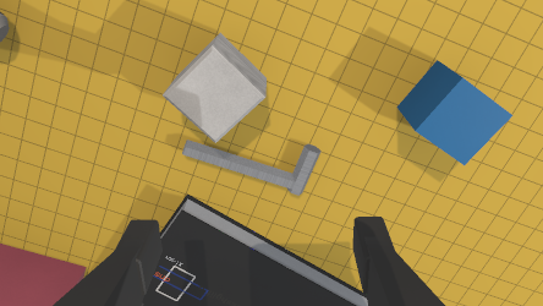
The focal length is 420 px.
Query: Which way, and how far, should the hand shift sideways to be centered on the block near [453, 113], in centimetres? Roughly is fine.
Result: Looks like 8 centimetres to the right.
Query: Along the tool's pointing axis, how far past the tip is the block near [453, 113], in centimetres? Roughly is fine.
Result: About 5 centimetres, forward only.
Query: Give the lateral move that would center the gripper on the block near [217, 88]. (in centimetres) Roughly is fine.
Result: About 2 centimetres to the left.
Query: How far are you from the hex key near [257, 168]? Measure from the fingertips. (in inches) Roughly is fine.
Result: Around 3 inches, I'd say.
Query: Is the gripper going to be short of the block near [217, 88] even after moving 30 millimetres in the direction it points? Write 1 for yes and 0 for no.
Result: 1
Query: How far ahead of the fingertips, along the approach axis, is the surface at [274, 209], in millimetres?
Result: 79 millimetres ahead.
